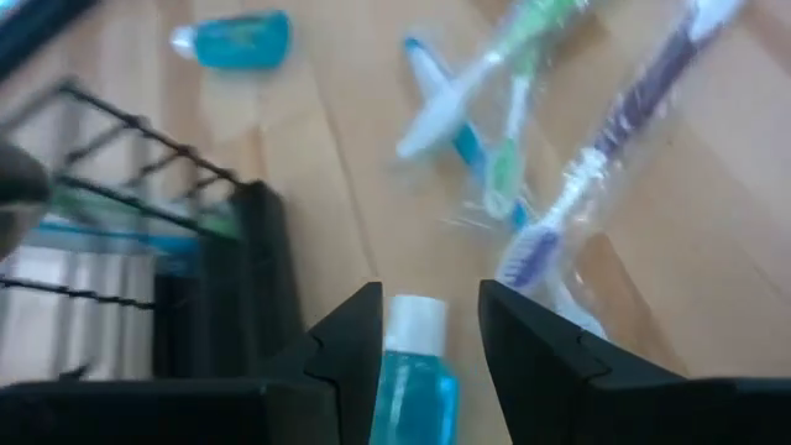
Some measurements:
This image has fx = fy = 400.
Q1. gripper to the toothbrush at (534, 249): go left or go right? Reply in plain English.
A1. Compared with the jaws, the toothbrush at (534, 249) is off to the right.

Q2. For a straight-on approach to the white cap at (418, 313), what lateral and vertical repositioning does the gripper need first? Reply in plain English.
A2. The horizontal and vertical correction to target the white cap at (418, 313) is 3 millimetres left and 20 millimetres down.

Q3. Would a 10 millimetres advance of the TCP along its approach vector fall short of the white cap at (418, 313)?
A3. yes

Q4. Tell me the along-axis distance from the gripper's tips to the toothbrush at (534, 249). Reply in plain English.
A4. Measured along the approach axis, the fingertips are short of the toothbrush at (534, 249) by 34 millimetres.

